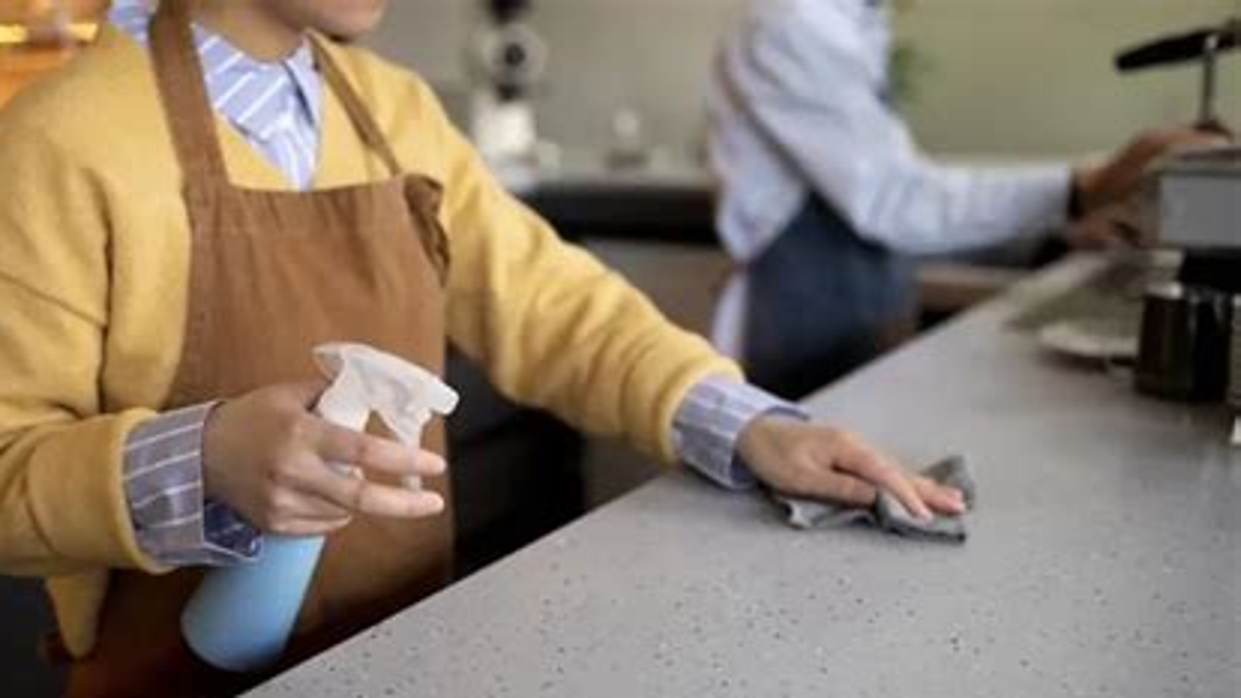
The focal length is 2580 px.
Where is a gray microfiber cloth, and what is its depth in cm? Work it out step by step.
Position in the image: (888, 507)
Edges: (786, 516), (972, 501)
Span in pixels = sqrt((972 - 786)^2 + (516 - 501)^2) = 187 px
Physical span: about 12.9 cm
Distance from the camera = focal length * physical span / span in pixels = 2580 * 12.9 / 187 = 178.0 cm
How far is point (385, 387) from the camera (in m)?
1.49
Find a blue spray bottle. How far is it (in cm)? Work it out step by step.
Position in the image: (292, 561)
Edges: (214, 663), (403, 360)
Span in pixels = sqrt((403 - 214)^2 + (663 - 360)^2) = 357 px
Physical span: about 23.1 cm
Distance from the camera = focal length * physical span / span in pixels = 2580 * 23.1 / 357 = 166.9 cm
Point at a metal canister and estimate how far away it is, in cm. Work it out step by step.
Position in the image: (1185, 343)
Edges: (1179, 399), (1188, 286)
Span in pixels = sqrt((1188 - 1179)^2 + (399 - 286)^2) = 113 px
Physical span: about 9.5 cm
Distance from the camera = focal length * physical span / span in pixels = 2580 * 9.5 / 113 = 216.9 cm
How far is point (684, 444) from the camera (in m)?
1.90
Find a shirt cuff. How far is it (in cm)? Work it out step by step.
Position in the image: (181, 495)
Edges: (148, 420), (211, 564)
Span in pixels = sqrt((211 - 148)^2 + (564 - 420)^2) = 157 px
Physical span: about 9.5 cm
Distance from the camera = focal length * physical span / span in pixels = 2580 * 9.5 / 157 = 156.1 cm
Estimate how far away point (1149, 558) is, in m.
1.75
